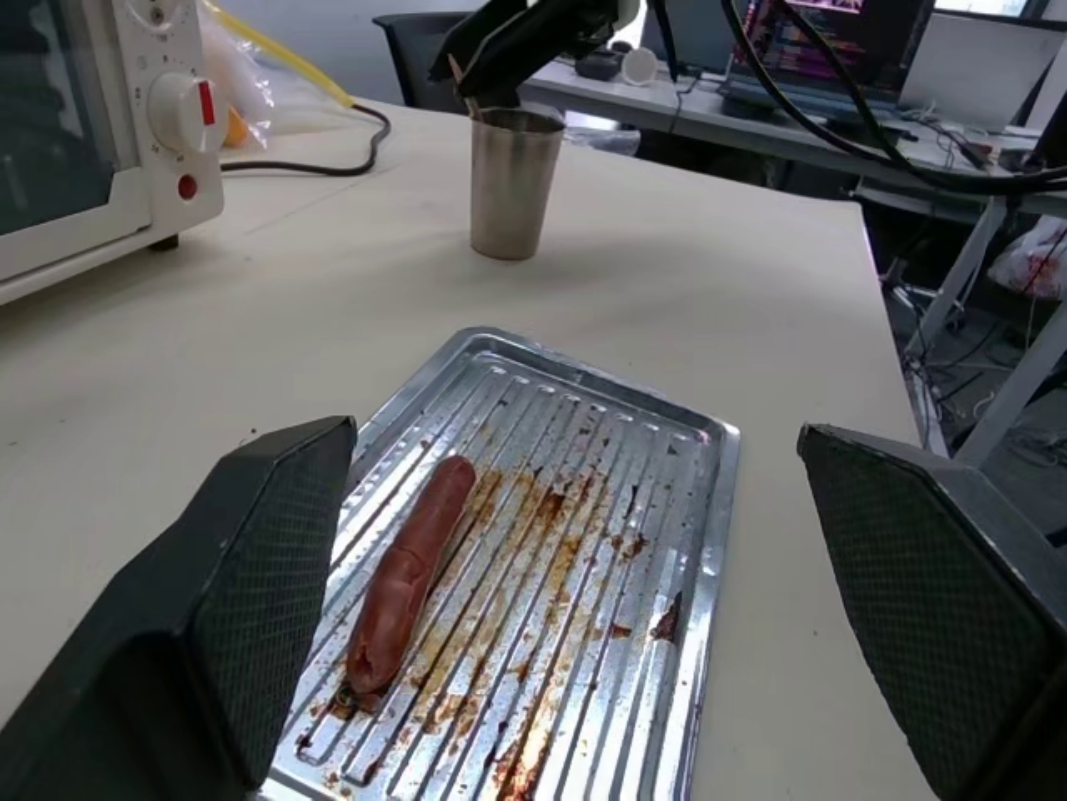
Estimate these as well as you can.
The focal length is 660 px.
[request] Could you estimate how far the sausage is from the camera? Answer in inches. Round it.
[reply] Approx. 8 in.
